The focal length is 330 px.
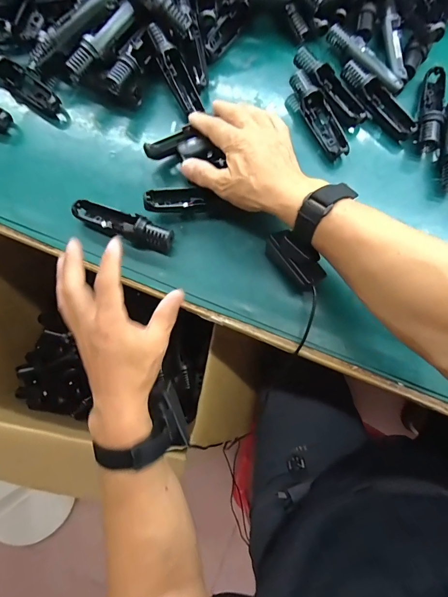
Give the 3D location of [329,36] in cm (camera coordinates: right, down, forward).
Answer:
(14.1, -35.1, 44.7)

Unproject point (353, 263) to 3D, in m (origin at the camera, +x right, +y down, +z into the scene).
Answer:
(0.118, -0.032, 0.303)

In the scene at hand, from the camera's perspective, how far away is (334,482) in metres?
0.44

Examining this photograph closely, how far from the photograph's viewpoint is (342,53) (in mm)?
442

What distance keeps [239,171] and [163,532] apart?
364 millimetres

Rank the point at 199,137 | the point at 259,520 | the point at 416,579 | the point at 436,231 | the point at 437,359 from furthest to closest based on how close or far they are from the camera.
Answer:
the point at 259,520 > the point at 436,231 > the point at 199,137 > the point at 437,359 > the point at 416,579

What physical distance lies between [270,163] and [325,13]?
0.931 ft

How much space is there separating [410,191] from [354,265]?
0.708 ft

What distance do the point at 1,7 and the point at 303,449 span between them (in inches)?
28.69

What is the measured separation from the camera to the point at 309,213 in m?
0.31

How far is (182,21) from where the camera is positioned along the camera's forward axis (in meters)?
0.41

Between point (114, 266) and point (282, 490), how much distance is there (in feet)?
1.35

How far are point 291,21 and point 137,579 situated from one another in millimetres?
667

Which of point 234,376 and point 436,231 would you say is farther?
point 234,376

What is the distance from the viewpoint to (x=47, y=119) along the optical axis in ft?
1.45

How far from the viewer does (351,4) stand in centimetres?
44.7

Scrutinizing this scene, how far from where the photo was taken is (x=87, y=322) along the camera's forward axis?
1.029ft

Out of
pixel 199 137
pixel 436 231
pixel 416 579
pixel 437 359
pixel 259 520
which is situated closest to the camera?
pixel 416 579

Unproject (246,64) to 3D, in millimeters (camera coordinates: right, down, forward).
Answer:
(32, -325, 461)

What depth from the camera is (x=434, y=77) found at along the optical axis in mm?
442

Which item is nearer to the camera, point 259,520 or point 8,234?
point 8,234

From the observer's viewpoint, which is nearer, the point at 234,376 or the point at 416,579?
the point at 416,579

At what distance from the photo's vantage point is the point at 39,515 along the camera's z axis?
1010mm
